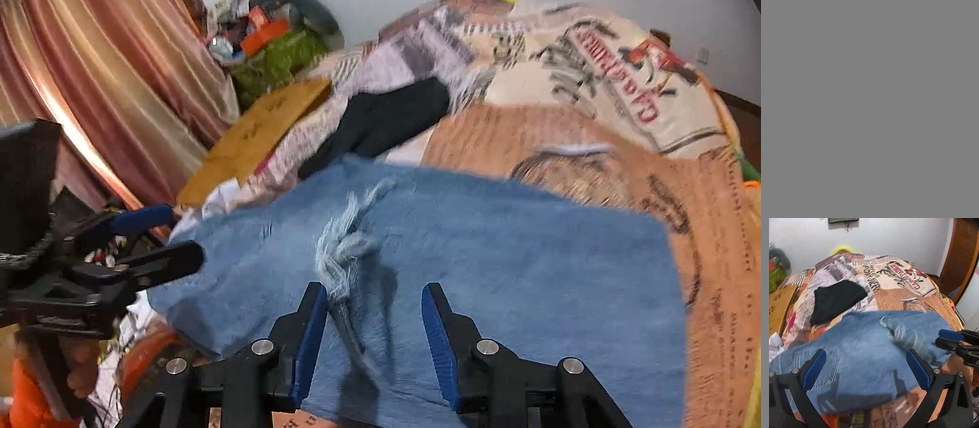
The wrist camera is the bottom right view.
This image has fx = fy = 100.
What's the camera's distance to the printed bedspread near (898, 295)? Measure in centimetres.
Depth: 39.1 centimetres.

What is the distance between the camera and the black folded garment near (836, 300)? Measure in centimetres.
Looks like 40.4 centimetres.

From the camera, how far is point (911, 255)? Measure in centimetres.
Its depth is about 144.0 centimetres.

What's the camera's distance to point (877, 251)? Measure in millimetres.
Around 1267 millimetres.

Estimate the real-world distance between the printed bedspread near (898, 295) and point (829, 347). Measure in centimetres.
Around 32.0 centimetres.

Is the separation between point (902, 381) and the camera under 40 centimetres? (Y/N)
Y.

